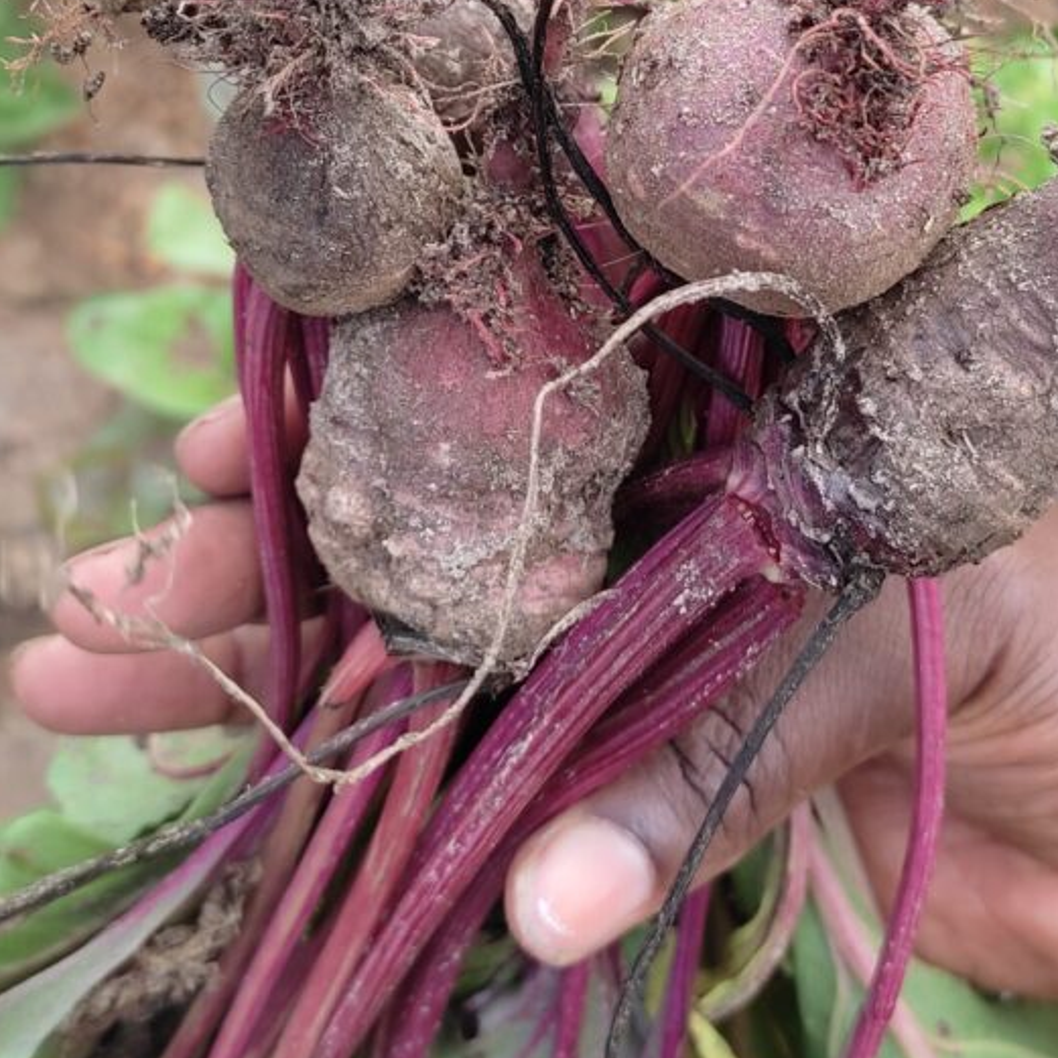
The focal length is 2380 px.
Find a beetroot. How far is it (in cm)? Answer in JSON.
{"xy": [468, 468], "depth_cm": 34.9}
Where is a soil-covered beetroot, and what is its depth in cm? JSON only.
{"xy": [1052, 303], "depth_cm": 32.3}
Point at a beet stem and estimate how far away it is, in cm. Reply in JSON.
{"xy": [297, 1044], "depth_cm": 37.9}
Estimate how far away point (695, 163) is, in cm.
31.5
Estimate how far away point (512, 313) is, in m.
0.349
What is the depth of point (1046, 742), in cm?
40.0
